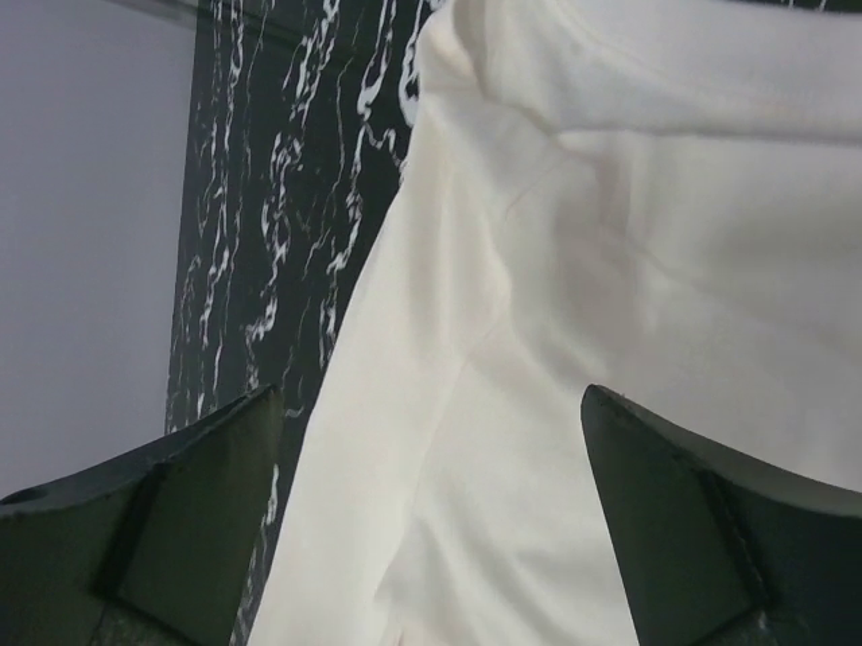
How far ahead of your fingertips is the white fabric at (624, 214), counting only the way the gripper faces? 73 millimetres
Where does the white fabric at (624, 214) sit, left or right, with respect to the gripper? right
